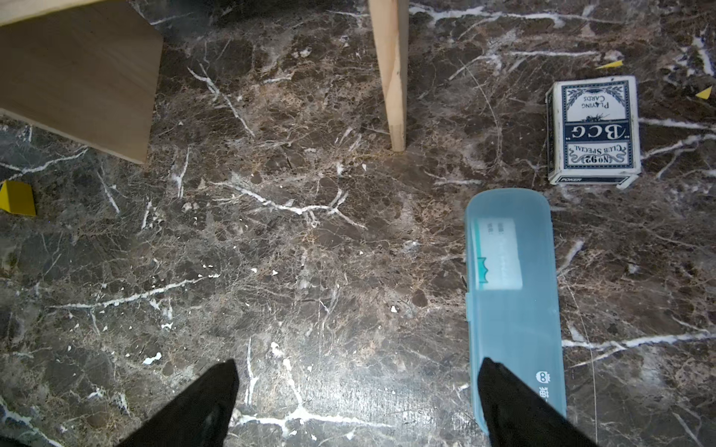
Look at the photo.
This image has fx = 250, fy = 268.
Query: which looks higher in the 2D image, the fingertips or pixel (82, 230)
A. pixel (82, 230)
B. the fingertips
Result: A
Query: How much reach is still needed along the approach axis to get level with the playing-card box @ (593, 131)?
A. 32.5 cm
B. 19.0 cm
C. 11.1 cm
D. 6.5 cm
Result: B
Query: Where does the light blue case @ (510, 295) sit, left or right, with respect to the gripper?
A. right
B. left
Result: A
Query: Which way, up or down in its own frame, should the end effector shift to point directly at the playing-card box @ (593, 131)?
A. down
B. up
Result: B
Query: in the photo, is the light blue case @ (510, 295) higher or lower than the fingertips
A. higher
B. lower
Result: A
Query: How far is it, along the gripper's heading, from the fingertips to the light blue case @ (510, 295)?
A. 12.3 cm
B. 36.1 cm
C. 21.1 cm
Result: A
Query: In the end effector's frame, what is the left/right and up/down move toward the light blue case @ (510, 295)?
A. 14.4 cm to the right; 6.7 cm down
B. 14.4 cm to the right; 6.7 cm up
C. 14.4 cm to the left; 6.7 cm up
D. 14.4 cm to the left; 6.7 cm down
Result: A
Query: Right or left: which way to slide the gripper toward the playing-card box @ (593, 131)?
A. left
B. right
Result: B
